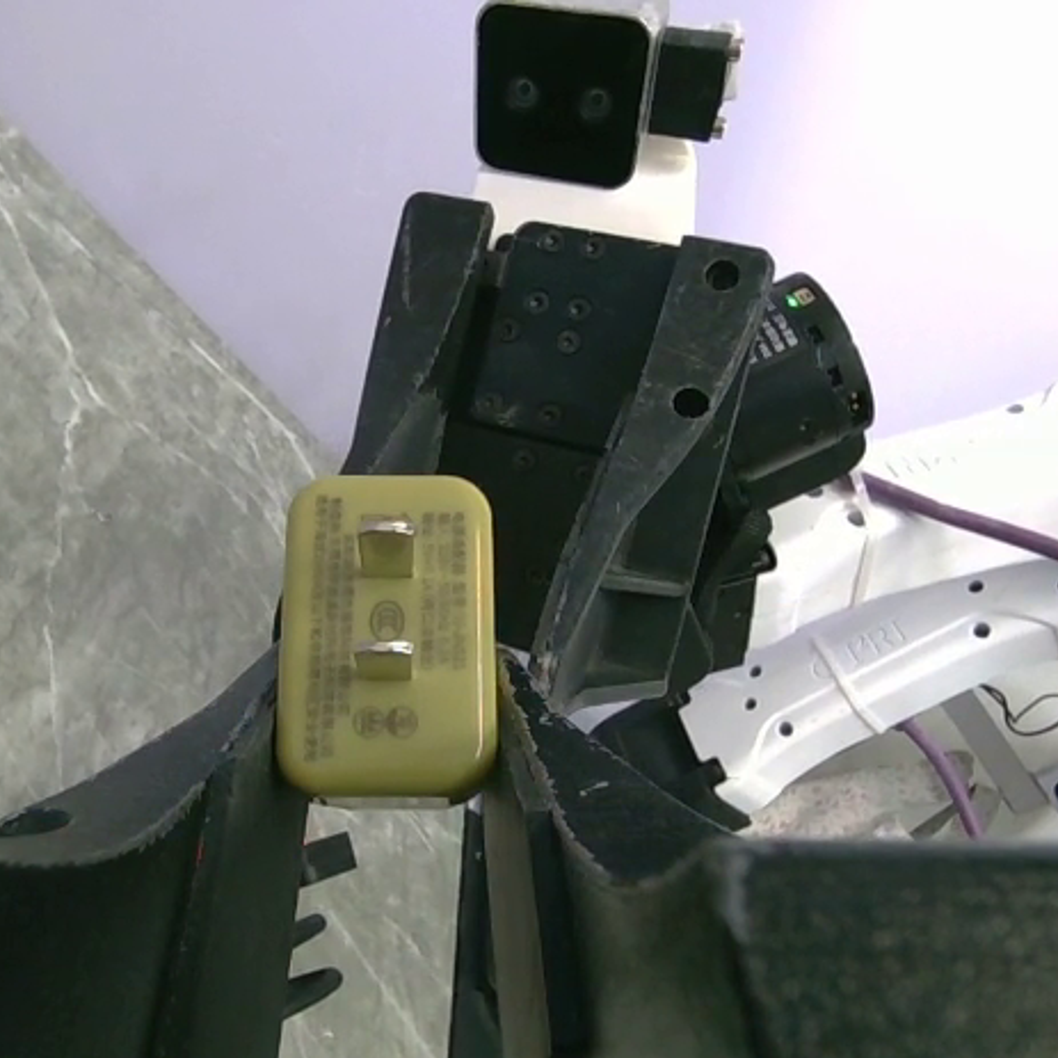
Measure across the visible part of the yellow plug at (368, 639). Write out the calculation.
True size ~ 2.6 cm
Endpoints: (282, 639), (494, 639)
Apparent size = 494 - 282 = 212 px
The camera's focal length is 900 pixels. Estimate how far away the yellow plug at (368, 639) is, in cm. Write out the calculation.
Distance = focal length * true size / apparent size = 900 * 2.6 / 212 = 11.0 cm
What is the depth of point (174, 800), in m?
0.077
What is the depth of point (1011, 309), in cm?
64.6
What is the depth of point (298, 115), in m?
0.609
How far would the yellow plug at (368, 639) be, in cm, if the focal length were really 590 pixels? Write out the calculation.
Distance = focal length * true size / apparent size = 590 * 2.6 / 212 = 7.2 cm
